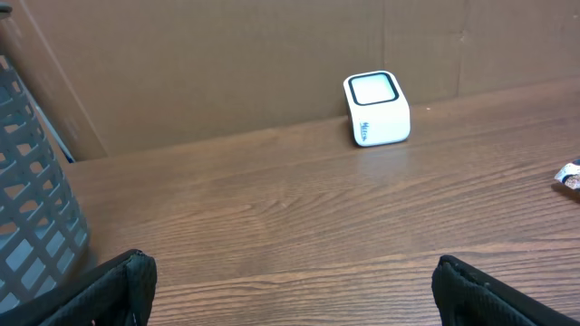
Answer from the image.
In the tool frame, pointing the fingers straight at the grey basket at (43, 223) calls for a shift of 24 cm to the left and 10 cm down.
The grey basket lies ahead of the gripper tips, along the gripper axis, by 16 cm.
